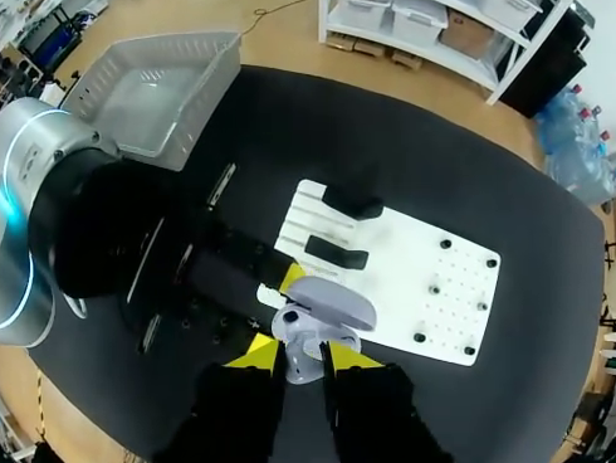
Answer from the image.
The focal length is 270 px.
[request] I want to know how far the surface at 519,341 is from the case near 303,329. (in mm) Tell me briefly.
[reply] Looks like 365 mm.
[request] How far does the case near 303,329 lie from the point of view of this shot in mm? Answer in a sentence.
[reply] It's about 134 mm away.
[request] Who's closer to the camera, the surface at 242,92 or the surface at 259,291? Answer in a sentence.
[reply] The surface at 259,291 is closer to the camera.
